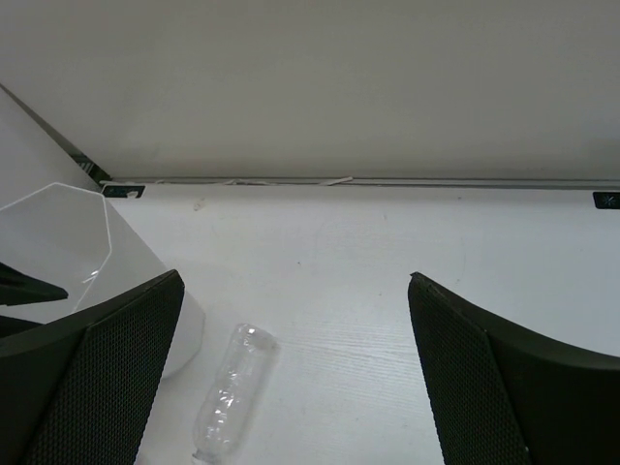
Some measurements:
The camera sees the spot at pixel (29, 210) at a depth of 48.4 centimeters.
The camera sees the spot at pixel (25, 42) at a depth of 58.0 centimeters.
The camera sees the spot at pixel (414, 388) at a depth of 52.9 centimeters.
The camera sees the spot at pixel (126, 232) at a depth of 44.5 centimeters.
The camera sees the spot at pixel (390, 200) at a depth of 69.7 centimeters.
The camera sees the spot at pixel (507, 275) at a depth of 57.9 centimeters.
